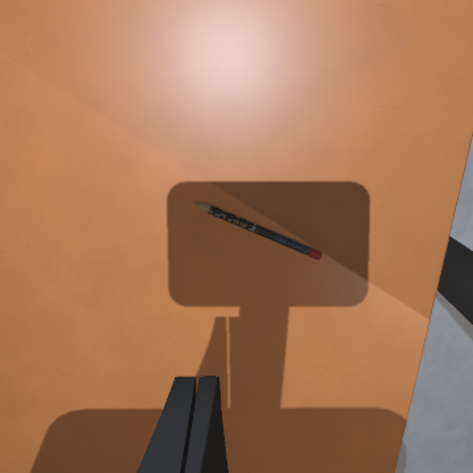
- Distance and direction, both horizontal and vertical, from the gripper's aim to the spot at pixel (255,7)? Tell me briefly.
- Translate 2 centimetres to the right and 14 centimetres up.
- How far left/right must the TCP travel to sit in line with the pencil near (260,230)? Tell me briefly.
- Best guess: 3 centimetres to the right.
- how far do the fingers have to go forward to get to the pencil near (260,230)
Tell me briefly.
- That'd be 28 centimetres.
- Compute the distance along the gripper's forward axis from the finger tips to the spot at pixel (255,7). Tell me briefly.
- Roughly 28 centimetres.
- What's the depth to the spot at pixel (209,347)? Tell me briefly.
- Approximately 45 centimetres.
